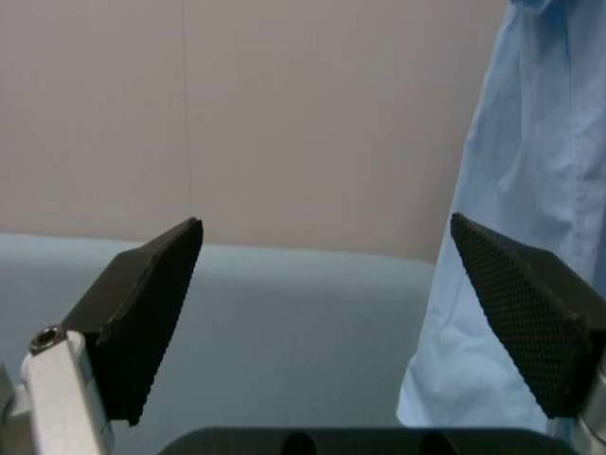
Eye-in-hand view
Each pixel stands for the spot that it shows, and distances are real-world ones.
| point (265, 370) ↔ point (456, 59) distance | 62.3 cm |
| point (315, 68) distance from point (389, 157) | 21.9 cm |
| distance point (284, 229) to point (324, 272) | 14.6 cm |
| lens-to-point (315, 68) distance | 67.6 cm |
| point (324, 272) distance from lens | 64.1 cm |
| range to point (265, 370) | 64.8 cm |
